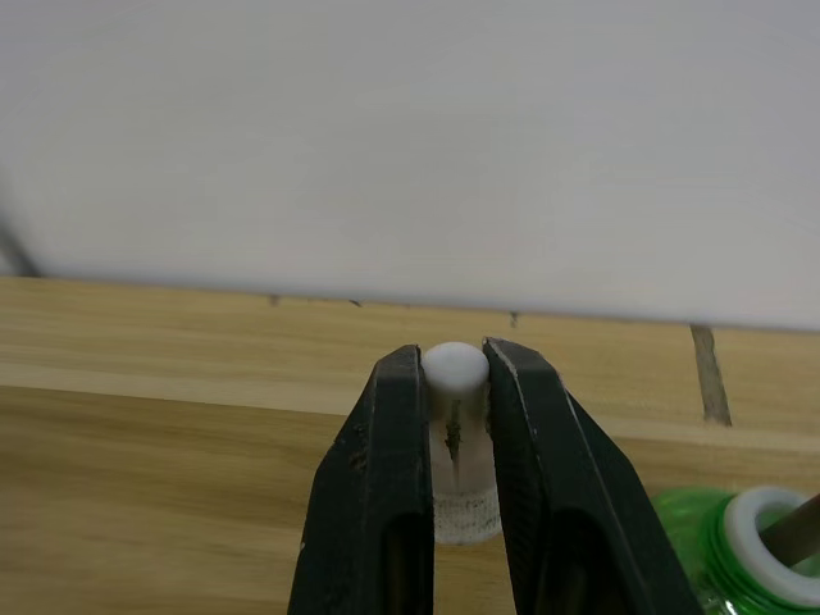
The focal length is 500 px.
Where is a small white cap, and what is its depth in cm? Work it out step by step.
Position in the image: (460, 500)
Edge pixels: (454, 343), (469, 543)
Size in the image = sqrt((469 - 454)^2 + (543 - 343)^2) = 201 px
Physical size ≈ 4.1 cm
Distance from the camera = focal length * physical size / size in the image = 500 * 4.1 / 201 = 10.2 cm
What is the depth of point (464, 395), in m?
0.090
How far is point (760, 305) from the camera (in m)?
0.189
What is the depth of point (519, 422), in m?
0.071
